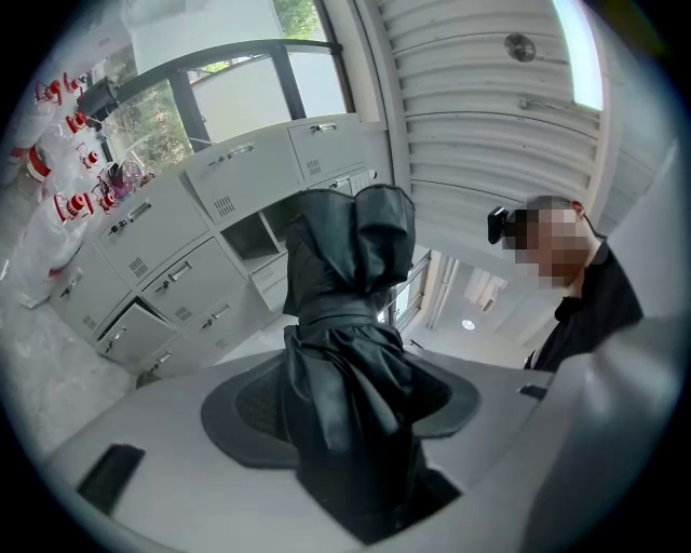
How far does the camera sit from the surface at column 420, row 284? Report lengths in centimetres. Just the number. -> 483.2
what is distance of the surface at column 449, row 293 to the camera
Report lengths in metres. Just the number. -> 4.733
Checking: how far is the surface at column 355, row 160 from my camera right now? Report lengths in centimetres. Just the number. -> 84.8
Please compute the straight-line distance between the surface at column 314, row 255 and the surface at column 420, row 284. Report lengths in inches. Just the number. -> 209.5
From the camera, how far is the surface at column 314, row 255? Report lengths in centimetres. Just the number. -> 10.7
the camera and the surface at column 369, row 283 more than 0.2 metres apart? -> no
